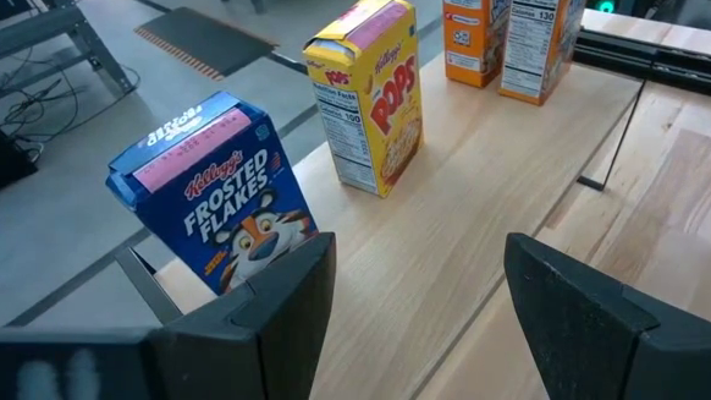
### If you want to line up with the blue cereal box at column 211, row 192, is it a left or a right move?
left

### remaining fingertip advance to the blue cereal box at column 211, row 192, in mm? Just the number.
79

